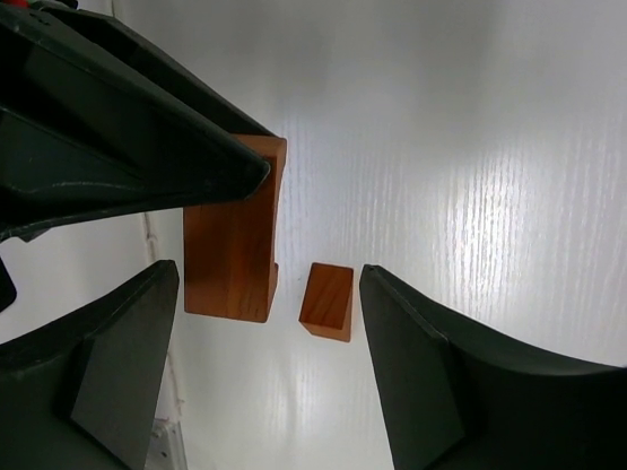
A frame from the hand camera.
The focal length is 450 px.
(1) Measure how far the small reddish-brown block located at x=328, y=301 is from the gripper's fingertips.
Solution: 153 millimeters
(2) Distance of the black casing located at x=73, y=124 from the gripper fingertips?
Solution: 74 millimeters
